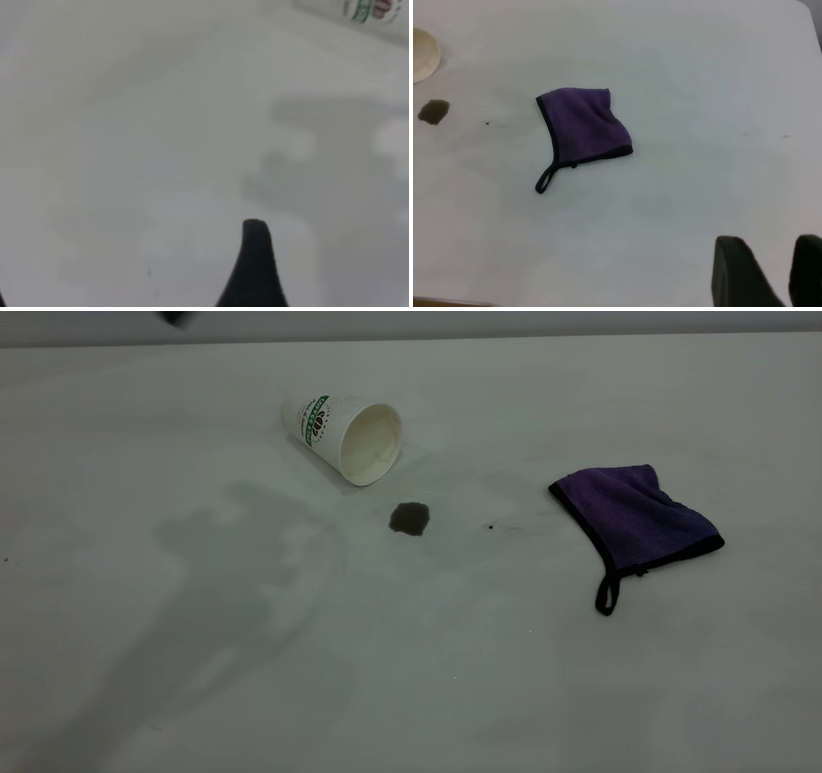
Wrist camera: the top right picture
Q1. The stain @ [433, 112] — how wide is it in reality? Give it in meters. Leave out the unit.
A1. 0.041

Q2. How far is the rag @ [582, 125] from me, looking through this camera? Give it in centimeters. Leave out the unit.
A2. 55.9

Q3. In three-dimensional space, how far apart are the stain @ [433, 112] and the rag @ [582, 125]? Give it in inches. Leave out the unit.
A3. 8.6

